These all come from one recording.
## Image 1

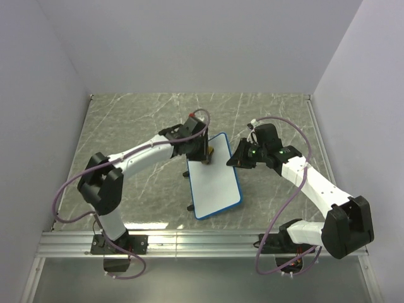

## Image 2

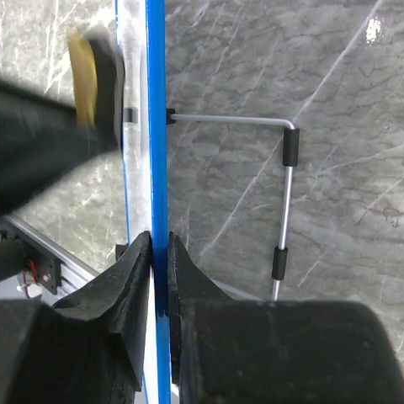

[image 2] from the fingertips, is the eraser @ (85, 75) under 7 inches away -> yes
